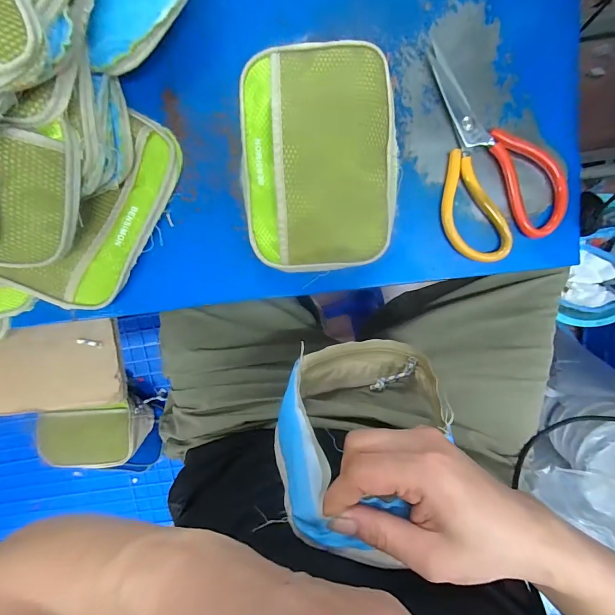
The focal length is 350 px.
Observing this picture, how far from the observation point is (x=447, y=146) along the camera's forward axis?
326 millimetres

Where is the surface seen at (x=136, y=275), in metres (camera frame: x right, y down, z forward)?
(-0.169, -0.031, 0.347)

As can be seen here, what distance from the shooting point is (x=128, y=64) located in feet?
0.935

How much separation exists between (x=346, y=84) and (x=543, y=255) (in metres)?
0.242

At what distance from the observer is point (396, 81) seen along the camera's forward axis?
32.0 cm

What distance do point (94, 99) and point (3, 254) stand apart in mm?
146

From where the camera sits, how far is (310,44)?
309 millimetres

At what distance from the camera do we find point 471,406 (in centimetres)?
39.7

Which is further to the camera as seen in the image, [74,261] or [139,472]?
[139,472]

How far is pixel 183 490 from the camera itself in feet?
1.286

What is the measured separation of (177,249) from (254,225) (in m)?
0.085

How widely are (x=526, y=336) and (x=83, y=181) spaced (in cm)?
48.5

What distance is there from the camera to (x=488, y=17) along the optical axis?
0.309 metres

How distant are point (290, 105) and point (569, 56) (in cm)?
27.1

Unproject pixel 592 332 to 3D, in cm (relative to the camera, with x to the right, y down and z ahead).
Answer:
(75.9, 6.6, 93.1)

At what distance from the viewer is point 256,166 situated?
31.7 cm

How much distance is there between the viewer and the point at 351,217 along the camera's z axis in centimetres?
33.0

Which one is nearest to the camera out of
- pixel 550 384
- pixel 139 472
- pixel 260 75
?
pixel 260 75

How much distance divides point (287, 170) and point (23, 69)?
0.185m

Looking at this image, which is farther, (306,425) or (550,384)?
(550,384)

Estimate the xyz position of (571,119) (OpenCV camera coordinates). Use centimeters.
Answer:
(25.3, -18.0, 33.6)

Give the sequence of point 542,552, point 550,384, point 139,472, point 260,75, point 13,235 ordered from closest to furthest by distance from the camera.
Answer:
point 542,552 < point 13,235 < point 260,75 < point 139,472 < point 550,384

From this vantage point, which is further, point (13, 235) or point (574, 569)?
point (13, 235)
